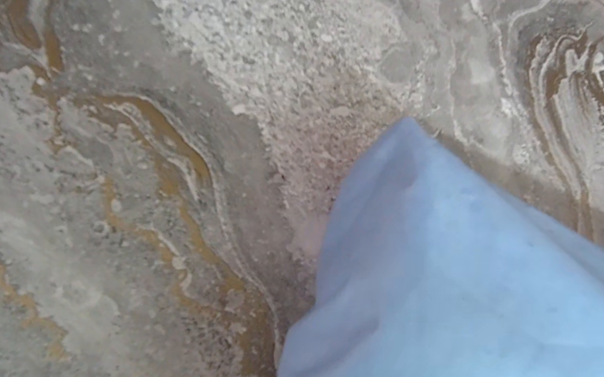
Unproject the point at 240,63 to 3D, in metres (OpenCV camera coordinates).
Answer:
(-0.016, -0.031, 0.142)

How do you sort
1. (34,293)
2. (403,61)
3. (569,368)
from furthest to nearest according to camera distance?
(403,61) > (34,293) > (569,368)

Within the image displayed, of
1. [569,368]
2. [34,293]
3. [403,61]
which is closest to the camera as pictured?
[569,368]

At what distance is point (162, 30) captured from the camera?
0.140 m

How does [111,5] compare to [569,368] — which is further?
[111,5]

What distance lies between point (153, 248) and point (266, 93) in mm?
50

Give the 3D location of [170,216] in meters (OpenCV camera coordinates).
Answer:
(-0.034, 0.008, 0.131)

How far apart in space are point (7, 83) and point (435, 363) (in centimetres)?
11.8

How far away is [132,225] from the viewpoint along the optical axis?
129 mm

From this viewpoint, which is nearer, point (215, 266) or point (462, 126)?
point (215, 266)

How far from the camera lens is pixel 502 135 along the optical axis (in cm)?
15.5

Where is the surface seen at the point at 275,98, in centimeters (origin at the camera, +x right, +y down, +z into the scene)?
(-0.7, -2.3, 14.2)

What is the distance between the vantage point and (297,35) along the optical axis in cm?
14.7

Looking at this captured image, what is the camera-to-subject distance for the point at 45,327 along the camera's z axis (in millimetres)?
120

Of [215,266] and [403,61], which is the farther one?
[403,61]

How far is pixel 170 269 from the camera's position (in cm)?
12.8

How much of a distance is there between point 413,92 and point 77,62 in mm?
92

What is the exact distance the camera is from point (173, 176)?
0.133 m

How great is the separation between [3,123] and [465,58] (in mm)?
130

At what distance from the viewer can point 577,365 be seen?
0.084 metres

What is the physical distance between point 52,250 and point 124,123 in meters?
0.035

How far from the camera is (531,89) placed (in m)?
0.160
